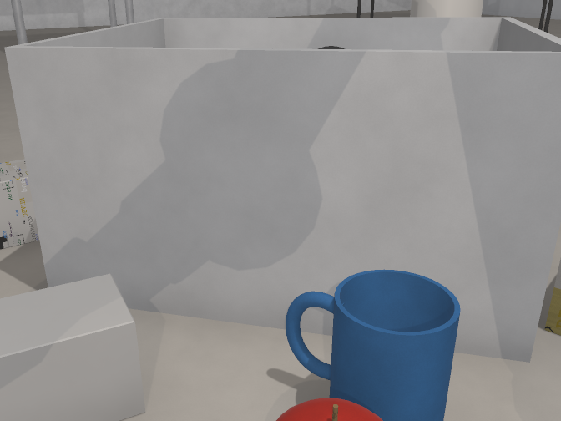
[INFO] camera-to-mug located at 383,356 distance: 30.4 cm
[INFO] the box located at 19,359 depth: 30.8 cm
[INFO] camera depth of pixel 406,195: 39.1 cm
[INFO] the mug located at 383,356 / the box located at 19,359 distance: 20.4 cm
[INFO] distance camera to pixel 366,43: 63.5 cm
